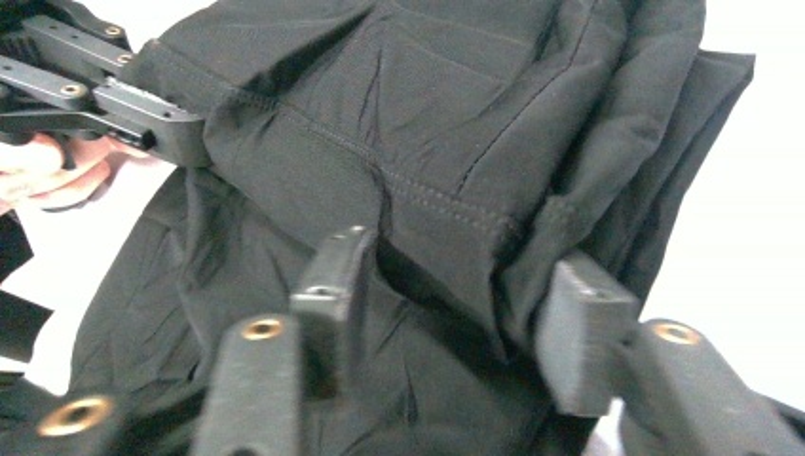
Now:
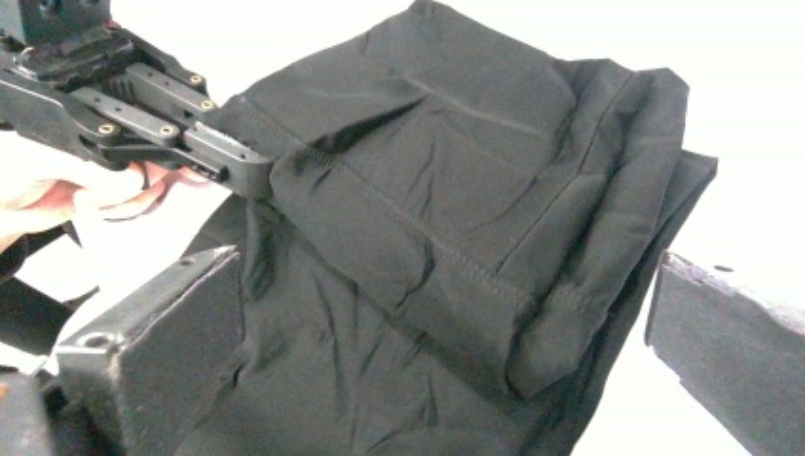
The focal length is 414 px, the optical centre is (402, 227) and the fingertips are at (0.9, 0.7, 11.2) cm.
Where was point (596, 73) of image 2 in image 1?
out of view
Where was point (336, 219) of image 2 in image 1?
[284, 172]
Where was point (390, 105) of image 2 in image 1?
[332, 23]
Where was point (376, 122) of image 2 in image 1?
[320, 48]
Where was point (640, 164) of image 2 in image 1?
[651, 56]
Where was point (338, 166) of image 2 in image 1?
[283, 108]
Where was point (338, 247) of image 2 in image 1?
[288, 206]
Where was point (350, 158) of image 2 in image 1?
[293, 96]
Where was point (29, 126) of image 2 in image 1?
out of view
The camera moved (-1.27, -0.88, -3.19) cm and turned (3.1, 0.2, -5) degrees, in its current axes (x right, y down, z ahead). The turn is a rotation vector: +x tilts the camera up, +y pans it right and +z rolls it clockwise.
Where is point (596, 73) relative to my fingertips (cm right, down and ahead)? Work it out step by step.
In image 1: out of view, so can't triangulate
Depth ≈ 18.0 cm
Right of the camera = (x − centre x) × depth ÷ focal length = (596 − 402) × 18.0 ÷ 414 = 8.4 cm
Down from the camera = (y − centre y) × depth ÷ focal length = (73 − 227) × 18.0 ÷ 414 = -6.7 cm
From the fingertips = (right, down, depth) − fingertips = (8.4, -6.7, 18.0) − (0.9, 0.7, 11.2) = (7.5, -7.4, 6.8) cm
Would the fingertips close on that exact spot? no
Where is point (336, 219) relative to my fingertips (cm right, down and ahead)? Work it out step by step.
In image 1: (284, 172)
Lens distortion: small
Without the rotation = (284, 172) rotated by (-3.1, -0.2, 5) degrees = (287, 185)
Parallax in x = 287 − 336 = -49 px
Pixels from centre = 287 − 402 = -115 px
Depth = (focal length × move right − pixels from centre × move ahead) ÷ parallax = (414 × (-1.27) − (-115) × (-3.19)) ÷ (-49) = (-525.78 − 366.85) ÷ (-49) = -892.63 ÷ (-49) = 18.2 cm
Right of the camera = (x − centre x) × depth ÷ focal length = (336 − 402) × 18.2 ÷ 414 = -2.9 cm
Down from the camera = (y − centre y) × depth ÷ focal length = (219 − 227) × 18.2 ÷ 414 = -0.4 cm
From the fingertips = (right, down, depth) − fingertips = (-2.9, -0.4, 18.2) − (0.9, 0.7, 11.2) = (-3.8, -1.1, 7.0) cm
Would the fingertips close on that exact spot? no
